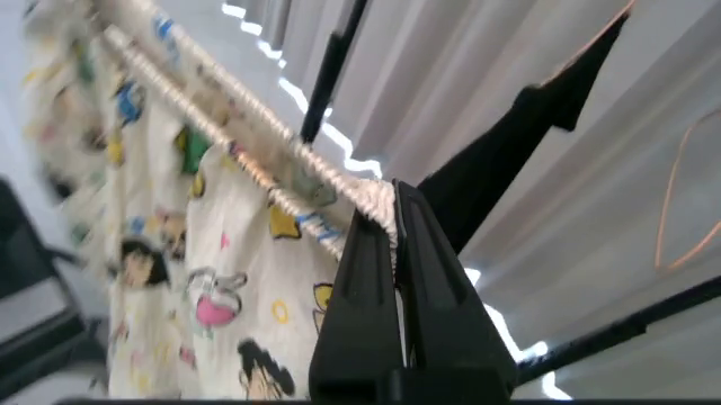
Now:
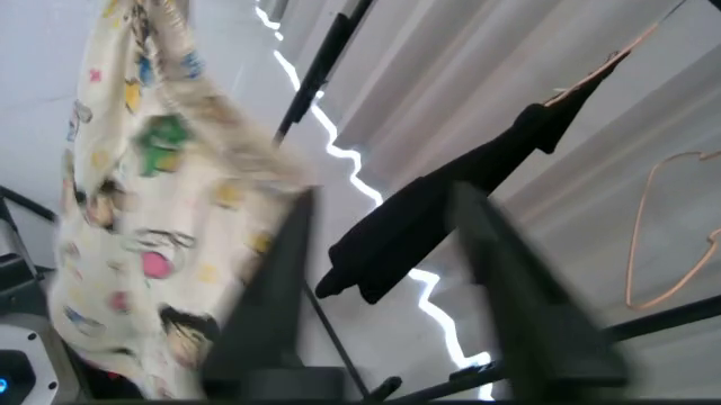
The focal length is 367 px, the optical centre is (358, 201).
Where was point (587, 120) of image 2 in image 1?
[603, 90]
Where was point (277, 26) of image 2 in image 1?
[279, 54]
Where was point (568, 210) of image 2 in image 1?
[600, 185]
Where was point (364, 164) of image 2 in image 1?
[385, 172]
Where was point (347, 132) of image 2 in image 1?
[362, 143]
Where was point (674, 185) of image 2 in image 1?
[711, 140]
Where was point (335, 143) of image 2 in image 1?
[352, 156]
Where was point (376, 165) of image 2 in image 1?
[397, 171]
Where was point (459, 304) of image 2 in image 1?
[505, 297]
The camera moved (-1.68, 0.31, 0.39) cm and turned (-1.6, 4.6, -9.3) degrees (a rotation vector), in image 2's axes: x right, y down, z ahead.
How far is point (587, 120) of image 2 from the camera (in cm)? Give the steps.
Same point in image 1: (603, 90)
Lens distortion: small
With the camera's turn undone = (603, 90) rotated by (1.6, -4.6, 9.3) degrees = (579, 122)
Disparity in x = 579 − 587 = -8 px, too small to triangulate
Estimated depth ≈ 94.3 cm
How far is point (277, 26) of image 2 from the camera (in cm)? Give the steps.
Same point in image 1: (279, 54)
Lens distortion: small
With the camera's turn undone = (279, 54) rotated by (1.6, -4.6, 9.3) degrees = (273, 26)
Disparity in x = 273 − 277 = -4 px, too small to triangulate
Estimated depth ≈ 178.6 cm
